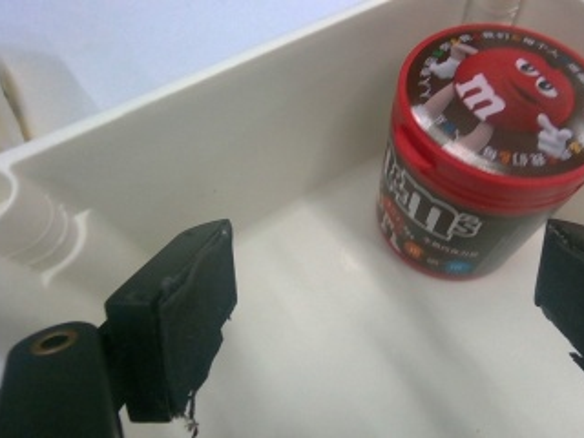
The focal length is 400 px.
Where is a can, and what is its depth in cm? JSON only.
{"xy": [504, 121], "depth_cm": 10.8}
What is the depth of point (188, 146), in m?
0.122
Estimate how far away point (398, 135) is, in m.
0.117
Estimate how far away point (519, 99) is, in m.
0.111
